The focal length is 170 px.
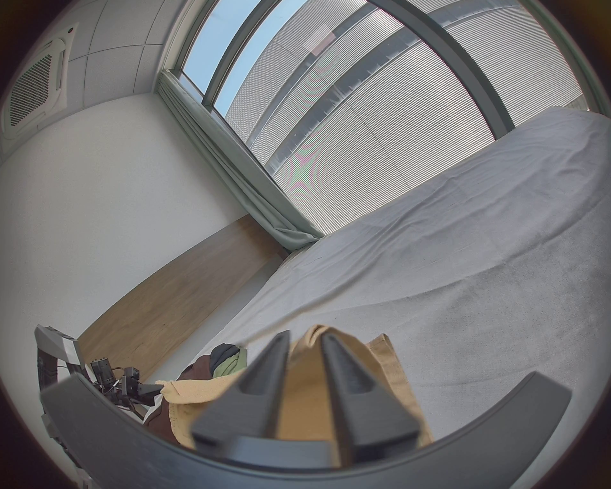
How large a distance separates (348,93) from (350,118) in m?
0.144

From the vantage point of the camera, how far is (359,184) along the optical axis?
3.028 feet

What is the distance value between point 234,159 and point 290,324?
3.839 ft

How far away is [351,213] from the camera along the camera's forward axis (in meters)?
1.029

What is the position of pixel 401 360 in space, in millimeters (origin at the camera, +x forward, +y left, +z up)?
(164, -120, -146)

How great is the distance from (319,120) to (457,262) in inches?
39.68

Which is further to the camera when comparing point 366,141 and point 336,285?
point 366,141

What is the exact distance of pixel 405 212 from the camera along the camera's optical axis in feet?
1.768

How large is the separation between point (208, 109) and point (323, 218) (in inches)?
58.21

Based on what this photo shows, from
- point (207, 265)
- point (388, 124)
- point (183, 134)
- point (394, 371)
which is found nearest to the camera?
point (394, 371)

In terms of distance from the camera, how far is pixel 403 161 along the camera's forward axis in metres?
0.756

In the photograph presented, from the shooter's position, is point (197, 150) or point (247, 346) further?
point (197, 150)

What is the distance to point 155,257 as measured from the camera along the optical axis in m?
0.771

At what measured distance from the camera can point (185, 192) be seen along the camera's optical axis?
3.418 ft

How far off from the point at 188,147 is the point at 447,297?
1868 mm

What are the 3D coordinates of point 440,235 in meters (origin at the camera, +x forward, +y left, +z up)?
(0.304, -0.299, 0.020)

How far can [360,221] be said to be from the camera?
0.856 meters

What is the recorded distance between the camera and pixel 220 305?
0.882 m

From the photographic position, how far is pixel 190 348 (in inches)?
26.90

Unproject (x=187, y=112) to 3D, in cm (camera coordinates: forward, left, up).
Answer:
(102.3, 104.5, 117.0)

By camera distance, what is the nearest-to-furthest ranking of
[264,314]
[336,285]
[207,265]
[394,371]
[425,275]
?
[394,371]
[425,275]
[336,285]
[264,314]
[207,265]

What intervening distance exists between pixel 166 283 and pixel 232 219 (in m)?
0.669

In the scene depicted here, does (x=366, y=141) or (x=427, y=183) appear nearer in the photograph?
(x=427, y=183)
